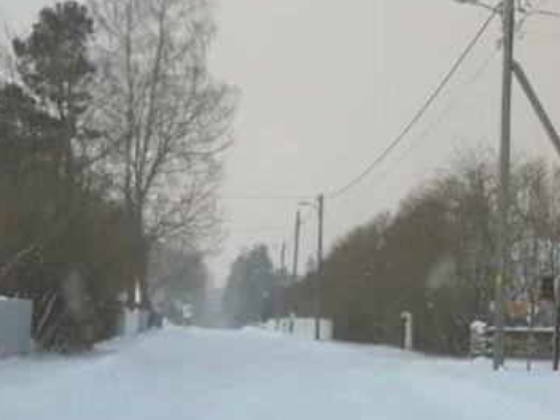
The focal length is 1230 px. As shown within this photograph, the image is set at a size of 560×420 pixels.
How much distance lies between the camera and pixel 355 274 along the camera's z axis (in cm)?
7740

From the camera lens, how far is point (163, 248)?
7168 cm

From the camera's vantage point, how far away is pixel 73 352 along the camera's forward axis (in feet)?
113

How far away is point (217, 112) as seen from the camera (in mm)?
56078

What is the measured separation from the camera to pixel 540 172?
59.6 m

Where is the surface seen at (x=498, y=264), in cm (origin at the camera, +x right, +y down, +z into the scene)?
(569, 144, 3189)

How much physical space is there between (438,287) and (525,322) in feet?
30.9

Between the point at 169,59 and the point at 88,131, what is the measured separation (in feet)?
15.6

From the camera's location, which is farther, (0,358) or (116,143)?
(116,143)

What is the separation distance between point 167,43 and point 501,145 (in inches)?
1040

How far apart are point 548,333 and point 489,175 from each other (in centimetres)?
1266

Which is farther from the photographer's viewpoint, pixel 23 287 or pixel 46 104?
pixel 46 104

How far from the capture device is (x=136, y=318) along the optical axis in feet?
211

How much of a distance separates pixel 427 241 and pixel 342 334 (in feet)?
85.2

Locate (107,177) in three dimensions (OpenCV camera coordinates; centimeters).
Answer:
(-713, -136, 5192)

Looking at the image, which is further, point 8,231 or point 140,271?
point 140,271

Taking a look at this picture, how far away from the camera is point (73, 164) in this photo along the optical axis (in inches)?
1962

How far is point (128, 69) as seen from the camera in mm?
54576

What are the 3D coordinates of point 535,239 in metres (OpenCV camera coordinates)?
(10.76, 1.25, 51.50)

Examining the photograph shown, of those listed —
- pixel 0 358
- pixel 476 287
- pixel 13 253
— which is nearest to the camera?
pixel 0 358

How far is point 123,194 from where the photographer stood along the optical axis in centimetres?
5609

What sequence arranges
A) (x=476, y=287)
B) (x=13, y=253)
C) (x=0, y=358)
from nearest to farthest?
(x=0, y=358), (x=13, y=253), (x=476, y=287)

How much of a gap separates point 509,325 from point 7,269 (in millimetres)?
18579
